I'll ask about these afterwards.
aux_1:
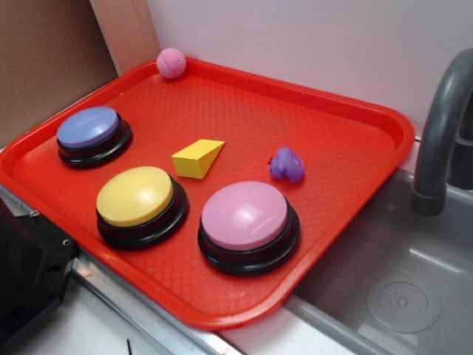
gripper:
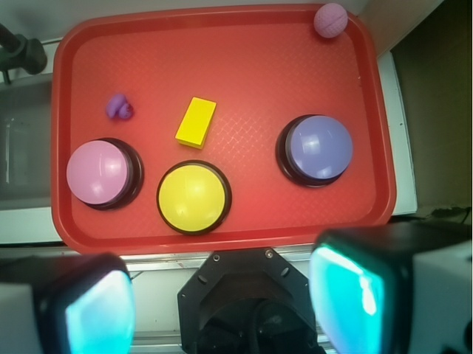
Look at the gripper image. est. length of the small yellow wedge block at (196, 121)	0.061 metres.
